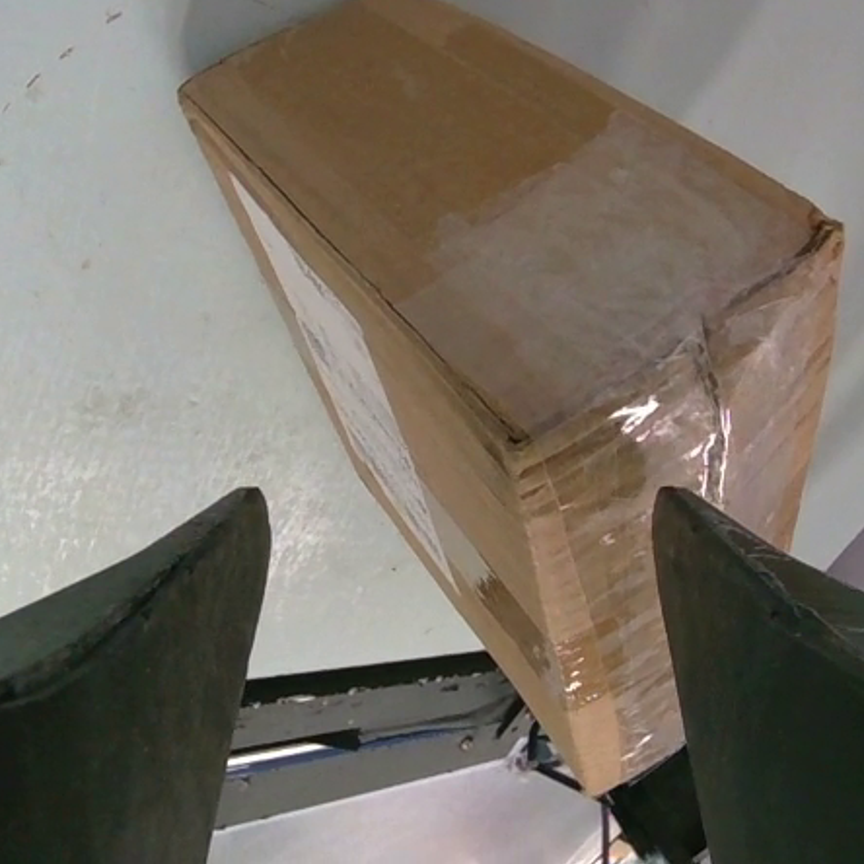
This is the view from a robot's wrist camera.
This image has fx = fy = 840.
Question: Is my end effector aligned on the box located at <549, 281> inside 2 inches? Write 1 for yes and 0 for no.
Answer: 1

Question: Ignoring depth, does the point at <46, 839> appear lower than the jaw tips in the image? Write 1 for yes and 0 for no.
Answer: 1

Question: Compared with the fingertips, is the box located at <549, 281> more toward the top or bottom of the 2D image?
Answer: top

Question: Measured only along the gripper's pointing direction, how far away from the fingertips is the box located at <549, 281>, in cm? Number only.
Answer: 4.1

